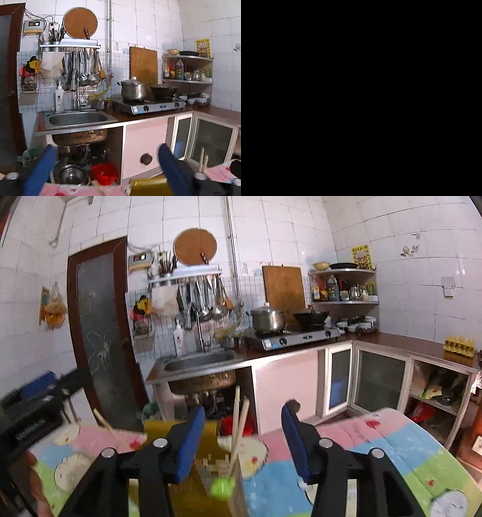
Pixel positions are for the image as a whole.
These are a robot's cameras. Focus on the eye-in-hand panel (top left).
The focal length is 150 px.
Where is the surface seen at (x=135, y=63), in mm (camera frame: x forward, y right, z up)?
(1743, 184, 406)

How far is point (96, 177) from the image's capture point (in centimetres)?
114.1

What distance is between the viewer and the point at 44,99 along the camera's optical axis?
130.5cm

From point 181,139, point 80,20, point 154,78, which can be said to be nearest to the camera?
point 80,20

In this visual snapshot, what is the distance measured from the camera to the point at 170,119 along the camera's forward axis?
1.41 m

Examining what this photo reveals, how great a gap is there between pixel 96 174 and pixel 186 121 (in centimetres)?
105.5

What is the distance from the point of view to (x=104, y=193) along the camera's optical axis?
342 millimetres

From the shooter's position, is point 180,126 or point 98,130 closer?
point 98,130

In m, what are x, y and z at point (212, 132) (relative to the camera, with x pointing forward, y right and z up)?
(1.324, 0.969, -0.337)

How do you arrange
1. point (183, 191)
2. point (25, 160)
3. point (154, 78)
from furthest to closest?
point (154, 78)
point (25, 160)
point (183, 191)

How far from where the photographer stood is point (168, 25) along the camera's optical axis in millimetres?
2005

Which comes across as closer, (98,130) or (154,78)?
(98,130)

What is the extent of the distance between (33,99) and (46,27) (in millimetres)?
712

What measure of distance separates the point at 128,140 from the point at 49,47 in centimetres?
107.4

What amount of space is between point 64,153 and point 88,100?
0.61m

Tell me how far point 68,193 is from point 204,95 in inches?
78.80

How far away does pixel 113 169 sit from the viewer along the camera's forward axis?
121.6cm

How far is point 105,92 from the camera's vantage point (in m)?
1.56

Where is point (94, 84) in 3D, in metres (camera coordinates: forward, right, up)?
(1.460, -0.256, 0.134)

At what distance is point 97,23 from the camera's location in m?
1.46

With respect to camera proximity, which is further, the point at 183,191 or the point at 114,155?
the point at 114,155

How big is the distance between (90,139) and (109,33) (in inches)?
44.63

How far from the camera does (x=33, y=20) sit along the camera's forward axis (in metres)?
1.12
